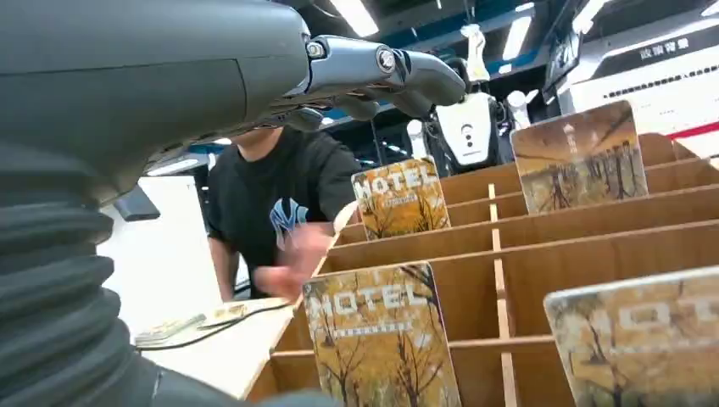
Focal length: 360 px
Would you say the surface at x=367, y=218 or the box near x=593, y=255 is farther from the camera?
It's the surface at x=367, y=218.
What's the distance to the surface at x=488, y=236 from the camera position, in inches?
5.4 inches from the camera.
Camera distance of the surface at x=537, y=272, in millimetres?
Around 117 millimetres.
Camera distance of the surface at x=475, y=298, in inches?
Maybe 4.9 inches.
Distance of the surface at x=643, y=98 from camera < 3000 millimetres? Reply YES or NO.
YES
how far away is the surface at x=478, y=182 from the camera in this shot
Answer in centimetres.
The camera is 17.7 centimetres from the surface at x=478, y=182.
